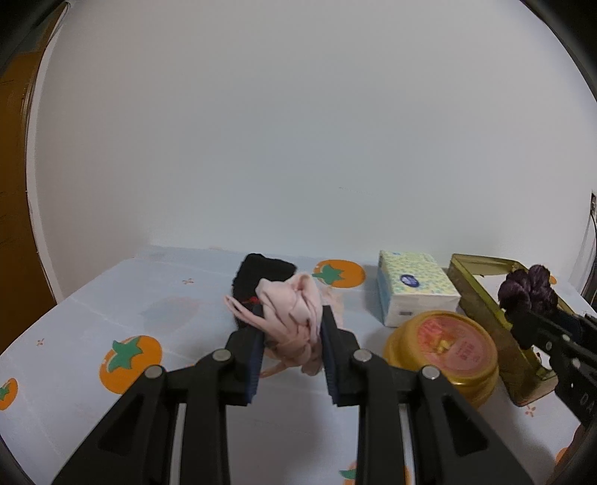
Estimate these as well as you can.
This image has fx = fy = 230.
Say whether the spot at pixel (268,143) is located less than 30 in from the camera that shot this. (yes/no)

Yes.

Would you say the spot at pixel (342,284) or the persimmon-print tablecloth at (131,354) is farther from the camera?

The spot at pixel (342,284).

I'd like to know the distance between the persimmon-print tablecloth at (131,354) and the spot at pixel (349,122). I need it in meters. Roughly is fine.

0.46 m.

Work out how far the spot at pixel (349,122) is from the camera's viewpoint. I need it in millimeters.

327 mm.

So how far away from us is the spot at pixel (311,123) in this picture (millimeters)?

340 mm.

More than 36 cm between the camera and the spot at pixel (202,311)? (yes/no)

No.

